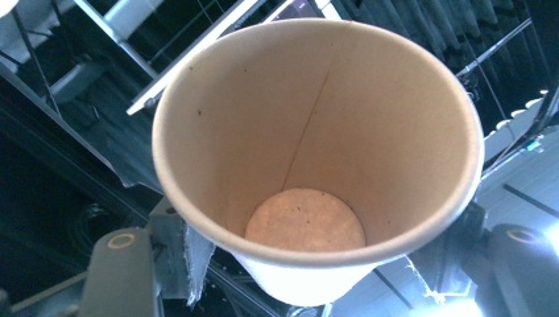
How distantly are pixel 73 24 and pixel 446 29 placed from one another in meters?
2.422

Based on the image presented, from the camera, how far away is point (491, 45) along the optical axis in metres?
2.084

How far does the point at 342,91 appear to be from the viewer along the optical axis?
85 mm

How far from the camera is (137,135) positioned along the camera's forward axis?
2.089 meters

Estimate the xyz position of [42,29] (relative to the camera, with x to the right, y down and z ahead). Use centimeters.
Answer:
(-136.7, -74.3, 164.9)

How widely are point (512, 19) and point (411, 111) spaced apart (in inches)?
105.37

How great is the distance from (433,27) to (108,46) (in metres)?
2.171

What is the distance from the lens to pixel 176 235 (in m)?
0.068

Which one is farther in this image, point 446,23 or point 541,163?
point 541,163

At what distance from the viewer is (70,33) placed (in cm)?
173.0

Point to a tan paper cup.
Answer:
(317,159)

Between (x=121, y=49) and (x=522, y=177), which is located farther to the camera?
(x=522, y=177)

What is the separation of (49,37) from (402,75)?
225.9 cm

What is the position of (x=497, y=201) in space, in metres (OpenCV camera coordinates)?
(2.373, 0.468, 3.084)

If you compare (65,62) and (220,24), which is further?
(65,62)

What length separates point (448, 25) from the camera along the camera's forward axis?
77.01 inches

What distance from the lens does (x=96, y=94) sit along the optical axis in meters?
1.906

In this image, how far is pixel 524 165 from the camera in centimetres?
312.6
